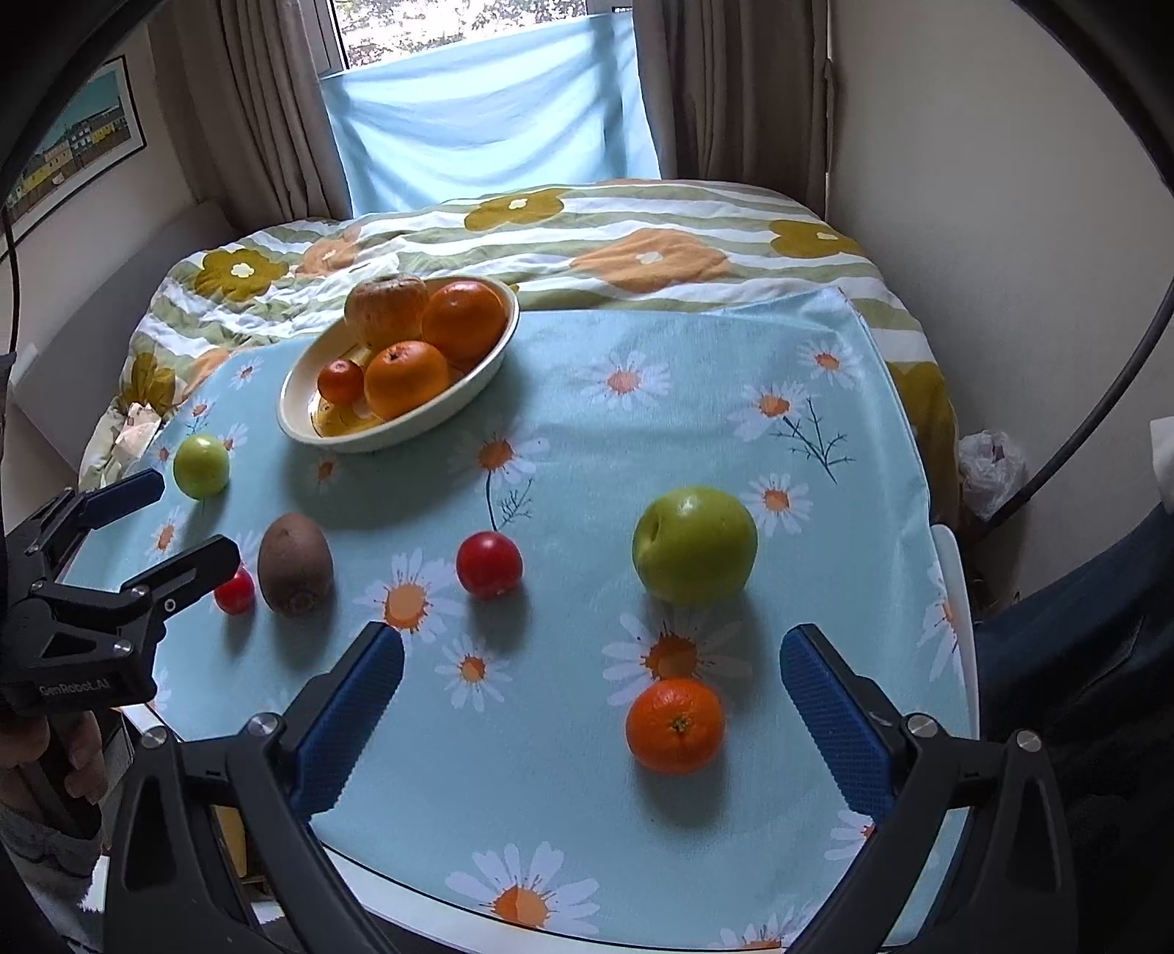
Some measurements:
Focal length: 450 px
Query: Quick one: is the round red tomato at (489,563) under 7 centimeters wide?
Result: yes
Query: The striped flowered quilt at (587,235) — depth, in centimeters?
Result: roughly 83.6 centimeters
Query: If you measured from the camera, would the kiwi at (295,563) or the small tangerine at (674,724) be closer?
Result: the small tangerine
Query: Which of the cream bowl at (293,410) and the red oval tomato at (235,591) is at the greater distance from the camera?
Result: the cream bowl
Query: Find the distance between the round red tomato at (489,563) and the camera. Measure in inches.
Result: roughly 7.8 inches
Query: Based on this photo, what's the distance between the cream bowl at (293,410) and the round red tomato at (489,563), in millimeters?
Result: roughly 226 millimeters
